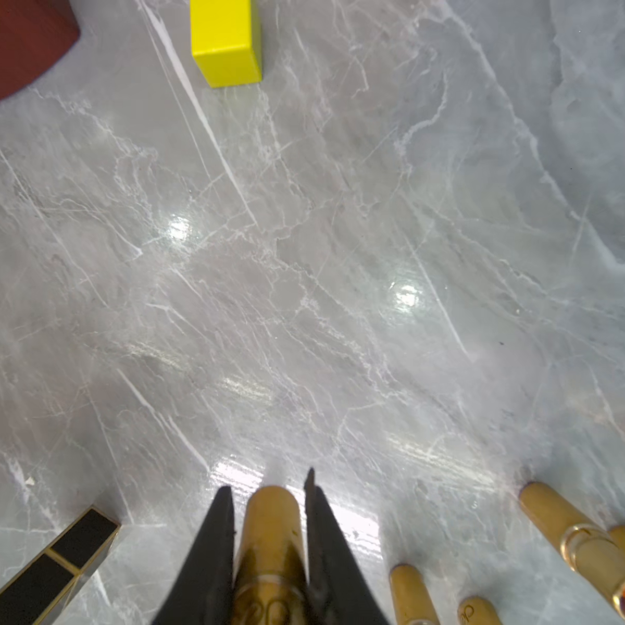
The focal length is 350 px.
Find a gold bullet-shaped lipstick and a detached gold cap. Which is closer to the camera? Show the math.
Gold bullet-shaped lipstick: pixel (585, 545), depth ≈ 13.7 cm
Detached gold cap: pixel (411, 597), depth ≈ 16.8 cm
Depths: 13.7 < 16.8
Answer: gold bullet-shaped lipstick
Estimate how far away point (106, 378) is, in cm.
21.0
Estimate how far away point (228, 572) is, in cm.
6.8
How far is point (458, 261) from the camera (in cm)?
17.8
